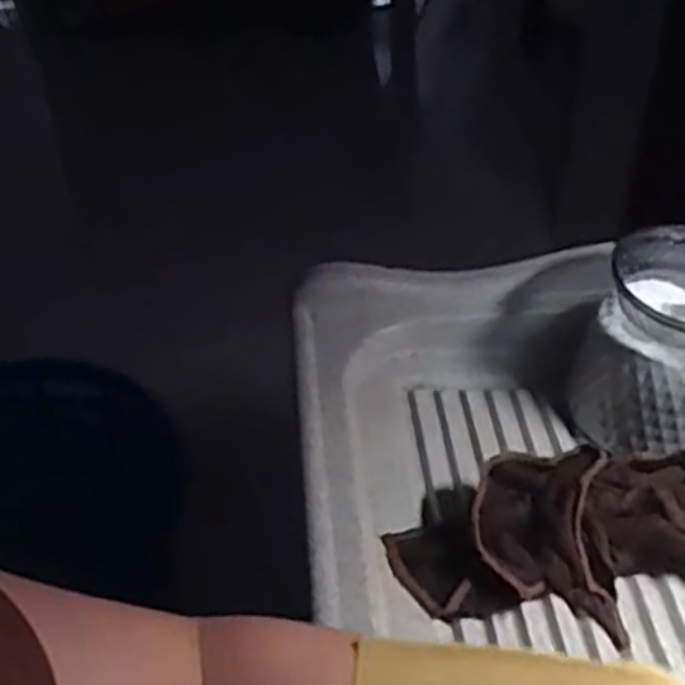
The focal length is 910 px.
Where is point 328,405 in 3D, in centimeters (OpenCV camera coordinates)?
(-0.9, 4.1, 58.5)

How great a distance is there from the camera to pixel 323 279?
2.063 ft

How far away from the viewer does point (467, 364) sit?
642 mm

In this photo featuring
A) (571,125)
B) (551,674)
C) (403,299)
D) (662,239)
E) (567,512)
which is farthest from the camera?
(571,125)

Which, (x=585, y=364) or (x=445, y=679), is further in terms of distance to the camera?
(x=585, y=364)

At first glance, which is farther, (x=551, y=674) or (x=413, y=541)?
(x=413, y=541)

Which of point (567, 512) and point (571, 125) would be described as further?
point (571, 125)

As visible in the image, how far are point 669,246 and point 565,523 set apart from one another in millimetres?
196

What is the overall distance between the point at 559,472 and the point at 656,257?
161 mm

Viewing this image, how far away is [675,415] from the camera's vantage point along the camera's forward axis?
1.829 ft

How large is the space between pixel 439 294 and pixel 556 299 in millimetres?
82

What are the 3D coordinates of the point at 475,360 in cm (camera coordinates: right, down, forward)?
(9.4, 1.3, 64.3)

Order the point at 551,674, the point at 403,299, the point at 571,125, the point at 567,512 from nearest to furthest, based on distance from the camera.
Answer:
the point at 551,674 < the point at 567,512 < the point at 403,299 < the point at 571,125

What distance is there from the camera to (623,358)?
55.6 cm

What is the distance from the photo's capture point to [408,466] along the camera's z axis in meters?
0.602

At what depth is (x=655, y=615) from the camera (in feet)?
1.701

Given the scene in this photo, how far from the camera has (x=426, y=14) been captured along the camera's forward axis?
2.602 meters

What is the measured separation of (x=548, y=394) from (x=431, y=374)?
83 millimetres

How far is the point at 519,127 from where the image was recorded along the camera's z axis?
2.213 m

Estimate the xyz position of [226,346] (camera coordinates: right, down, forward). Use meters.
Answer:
(-0.191, 0.006, 1.498)

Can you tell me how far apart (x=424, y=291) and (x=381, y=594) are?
232mm

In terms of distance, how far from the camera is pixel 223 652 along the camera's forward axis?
0.370 m

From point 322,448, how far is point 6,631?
292 mm
